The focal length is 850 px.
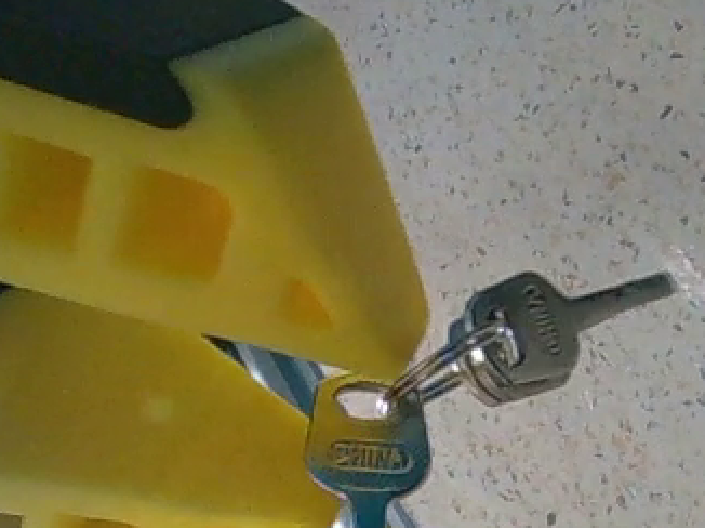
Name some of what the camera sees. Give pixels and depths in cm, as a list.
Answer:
- spare key (543, 321): 10.7 cm

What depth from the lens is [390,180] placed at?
1.060 feet

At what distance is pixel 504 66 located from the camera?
0.27 metres

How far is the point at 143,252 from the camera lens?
0.264 ft

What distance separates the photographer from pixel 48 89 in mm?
70

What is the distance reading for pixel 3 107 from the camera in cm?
7.1

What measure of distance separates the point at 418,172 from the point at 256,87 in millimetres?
238

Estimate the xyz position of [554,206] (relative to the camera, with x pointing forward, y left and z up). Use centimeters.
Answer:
(25.8, -6.2, 1.7)

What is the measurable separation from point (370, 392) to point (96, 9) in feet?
0.19

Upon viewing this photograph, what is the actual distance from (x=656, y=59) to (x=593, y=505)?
0.432ft

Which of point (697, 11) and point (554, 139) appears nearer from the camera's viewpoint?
point (697, 11)

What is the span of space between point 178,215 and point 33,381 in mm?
39

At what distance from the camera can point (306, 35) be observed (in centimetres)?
8.9

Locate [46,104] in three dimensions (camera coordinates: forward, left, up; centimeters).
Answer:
(7.1, 2.6, 1.3)

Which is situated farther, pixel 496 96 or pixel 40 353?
pixel 496 96

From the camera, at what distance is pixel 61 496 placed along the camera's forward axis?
0.308ft

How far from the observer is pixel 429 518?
1.057 ft

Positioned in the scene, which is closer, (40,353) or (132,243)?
(132,243)
